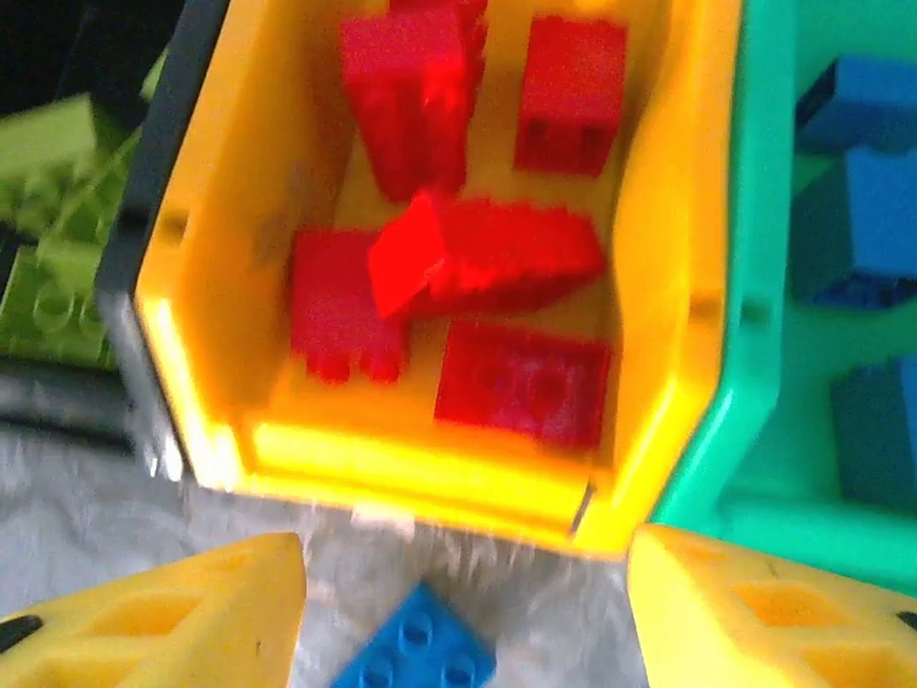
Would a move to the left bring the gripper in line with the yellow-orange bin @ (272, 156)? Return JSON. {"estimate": true}
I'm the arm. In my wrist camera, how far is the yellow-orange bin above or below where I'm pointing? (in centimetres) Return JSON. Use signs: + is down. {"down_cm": -5.4}
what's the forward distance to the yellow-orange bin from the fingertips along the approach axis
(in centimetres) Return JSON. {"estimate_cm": 8.8}
